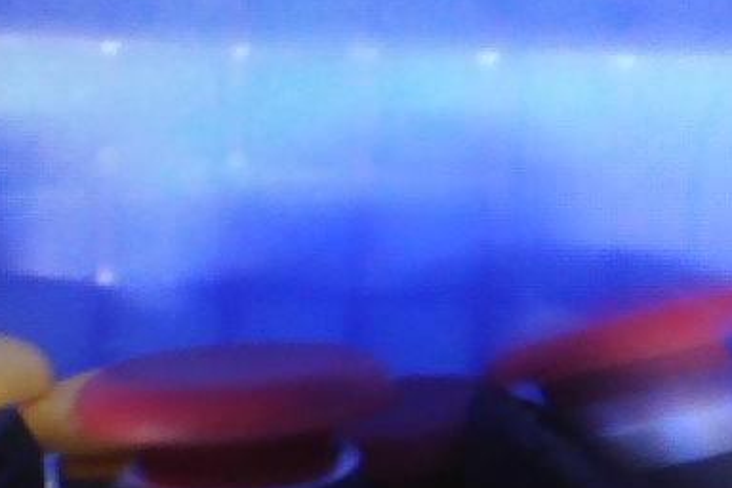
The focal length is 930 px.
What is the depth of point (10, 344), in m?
0.142
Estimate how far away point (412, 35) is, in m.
0.160
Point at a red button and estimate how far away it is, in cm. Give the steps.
Location: (223, 414)
Edges: (81, 424), (380, 409)
Size in pixels = √((380 - 81)² + (424 - 409)²) = 299 px
Actual size ≈ 3.4 cm
Depth = focal length · actual size / size in pixels = 930 · 3.4 / 299 = 10.6 cm
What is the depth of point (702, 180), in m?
0.160
